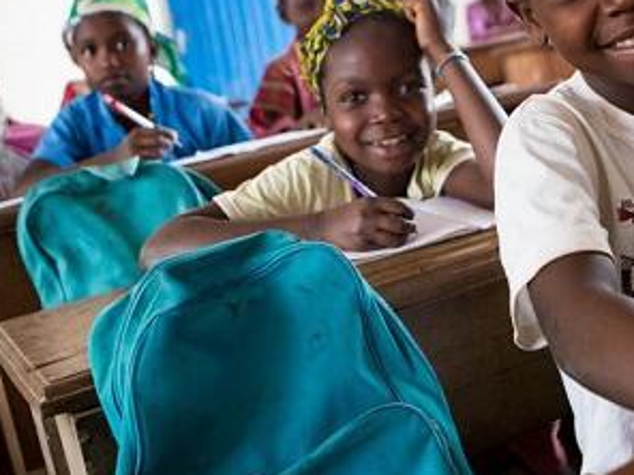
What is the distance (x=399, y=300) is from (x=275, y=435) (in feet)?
0.78

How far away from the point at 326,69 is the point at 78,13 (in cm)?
120

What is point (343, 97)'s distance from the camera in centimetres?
162

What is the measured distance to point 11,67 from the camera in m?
8.87

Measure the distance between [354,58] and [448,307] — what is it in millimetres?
455

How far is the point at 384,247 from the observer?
1310 mm

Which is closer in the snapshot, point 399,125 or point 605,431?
point 605,431

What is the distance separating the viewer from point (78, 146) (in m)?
2.54

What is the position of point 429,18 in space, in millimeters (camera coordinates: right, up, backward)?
(175, 343, -1587)

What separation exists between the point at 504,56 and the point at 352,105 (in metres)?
3.27

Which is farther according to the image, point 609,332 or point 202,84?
point 202,84

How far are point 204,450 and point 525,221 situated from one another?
42cm

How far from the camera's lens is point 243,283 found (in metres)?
1.02

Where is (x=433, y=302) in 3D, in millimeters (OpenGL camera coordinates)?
(152, -85, -1330)

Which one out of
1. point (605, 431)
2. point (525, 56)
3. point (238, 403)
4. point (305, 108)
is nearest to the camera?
point (605, 431)

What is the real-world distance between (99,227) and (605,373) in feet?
4.03

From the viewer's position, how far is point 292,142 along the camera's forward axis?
224 cm

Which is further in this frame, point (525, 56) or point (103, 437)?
point (525, 56)

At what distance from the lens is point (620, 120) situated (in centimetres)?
88

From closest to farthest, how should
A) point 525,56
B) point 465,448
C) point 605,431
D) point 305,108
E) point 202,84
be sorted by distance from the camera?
1. point 605,431
2. point 465,448
3. point 305,108
4. point 525,56
5. point 202,84

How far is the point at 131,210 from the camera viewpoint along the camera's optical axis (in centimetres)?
175

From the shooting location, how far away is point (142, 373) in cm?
96

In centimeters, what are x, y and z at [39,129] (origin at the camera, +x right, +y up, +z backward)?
(-81, 32, -319)
